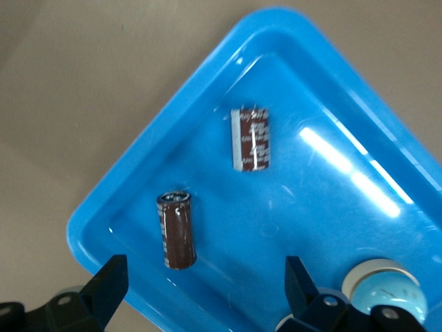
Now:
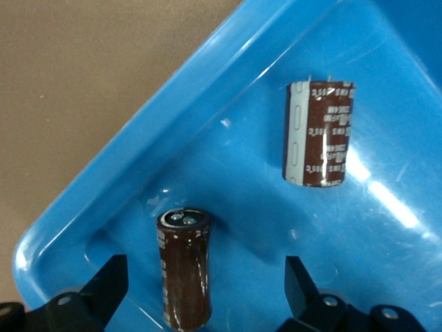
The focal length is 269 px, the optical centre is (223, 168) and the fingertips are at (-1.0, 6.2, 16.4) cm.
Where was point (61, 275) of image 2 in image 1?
[96, 241]
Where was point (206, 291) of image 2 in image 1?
[191, 243]
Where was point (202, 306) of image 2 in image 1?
[188, 253]
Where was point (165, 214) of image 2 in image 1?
[162, 196]
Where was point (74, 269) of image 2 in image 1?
[103, 237]
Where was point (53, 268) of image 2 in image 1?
[91, 236]
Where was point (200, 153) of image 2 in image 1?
[182, 155]
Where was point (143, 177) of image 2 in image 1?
[146, 173]
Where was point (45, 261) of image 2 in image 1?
[86, 231]
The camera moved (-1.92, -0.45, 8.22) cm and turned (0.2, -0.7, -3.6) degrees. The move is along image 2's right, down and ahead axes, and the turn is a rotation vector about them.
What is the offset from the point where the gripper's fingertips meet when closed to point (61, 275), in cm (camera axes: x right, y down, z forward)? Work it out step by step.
Match in image 1: (96, 241)
Lens distortion: small
With the camera's turn undone = (96, 241) rotated by (-0.2, 0.7, 3.6) degrees = (96, 234)
Disparity in y = 234 − 275 = -41 px
Pixels from centre = 234 − 168 = 66 px
Depth = (focal length × move down − pixels from centre × move ahead) / disparity = (269 × (-0.45) − 66 × 8.22) / (-41) = (-121.05 − 542.52) / (-41) = -663.57 / (-41) = 16.2 cm
Right of the camera ≈ -9.9 cm
Down from the camera ≈ 6.5 cm
Offset = (right, down, depth) − fingertips = (-9.9, 6.5, 16.2) − (-1.0, 6.2, 16.4) = (-8.9, 0.3, -0.2) cm
Between the fingers? no
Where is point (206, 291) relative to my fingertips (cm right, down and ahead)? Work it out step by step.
Match in image 1: (191, 243)
Lens distortion: small
With the camera's turn undone = (191, 243) rotated by (-0.2, 0.7, 3.6) degrees = (190, 242)
Disparity in y = 242 − 291 = -49 px
Pixels from centre = 242 − 168 = 74 px
Depth = (focal length × move down − pixels from centre × move ahead) / disparity = (269 × (-0.45) − 74 × 8.22) / (-49) = (-121.05 − 608.28) / (-49) = -729.33 / (-49) = 14.9 cm
Right of the camera = (x − centre x) × depth / focal length = (206 − 223) × 14.9 / 269 = -0.9 cm
Down from the camera = (y − centre y) × depth / focal length = (291 − 168) × 14.9 / 269 = 6.8 cm
Offset = (right, down, depth) − fingertips = (-0.9, 6.8, 14.9) − (-1.0, 6.2, 16.4) = (0.1, 0.6, -1.5) cm
Between the fingers? yes
